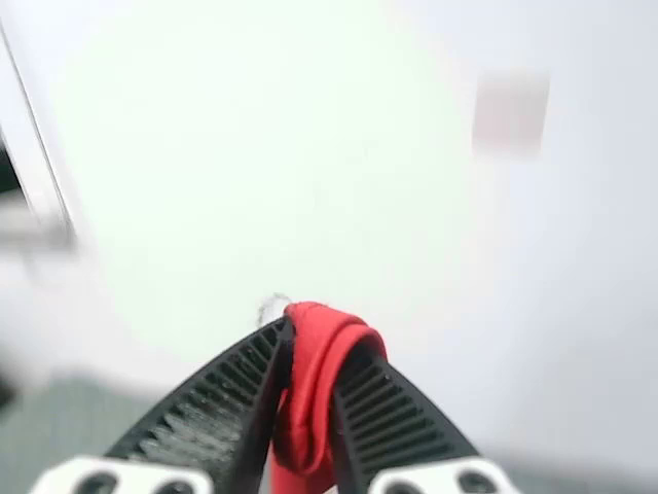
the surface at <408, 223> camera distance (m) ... 0.465
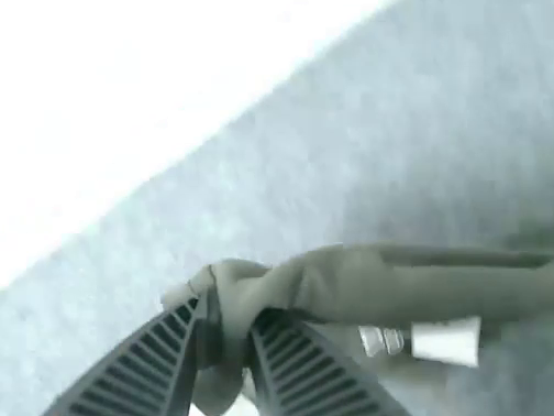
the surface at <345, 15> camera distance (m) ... 0.496
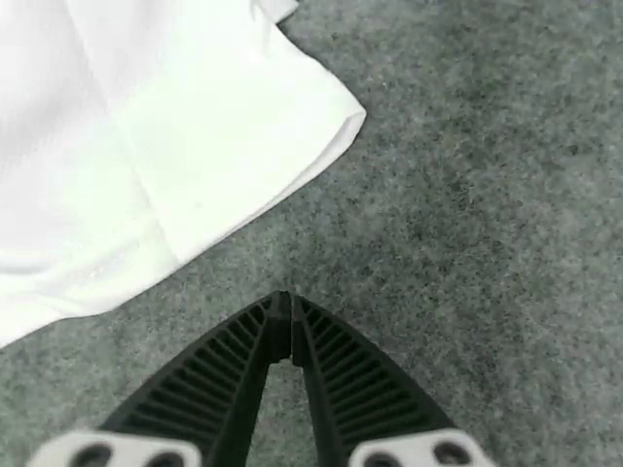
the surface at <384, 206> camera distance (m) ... 0.140
